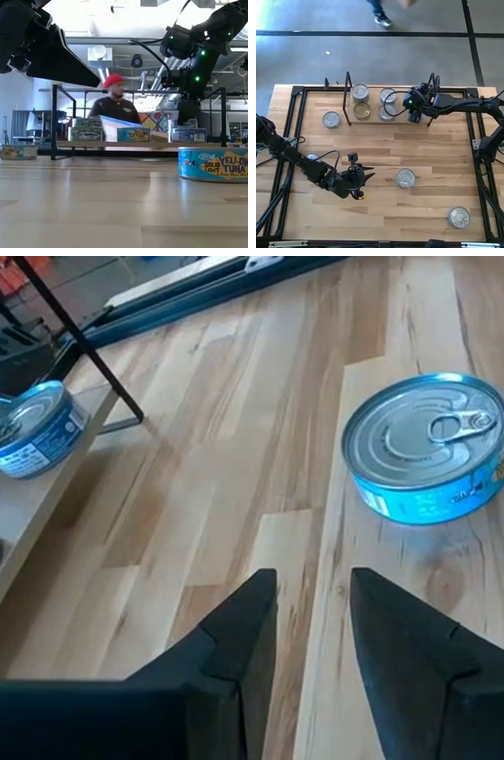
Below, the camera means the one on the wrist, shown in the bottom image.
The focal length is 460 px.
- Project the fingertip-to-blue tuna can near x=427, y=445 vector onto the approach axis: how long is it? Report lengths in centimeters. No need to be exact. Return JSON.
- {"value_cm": 13}
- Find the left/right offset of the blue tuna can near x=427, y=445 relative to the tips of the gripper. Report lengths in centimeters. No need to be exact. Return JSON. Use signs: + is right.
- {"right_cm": 7}
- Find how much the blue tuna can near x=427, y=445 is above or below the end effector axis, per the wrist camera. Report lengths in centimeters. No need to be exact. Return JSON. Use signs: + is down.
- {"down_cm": -1}
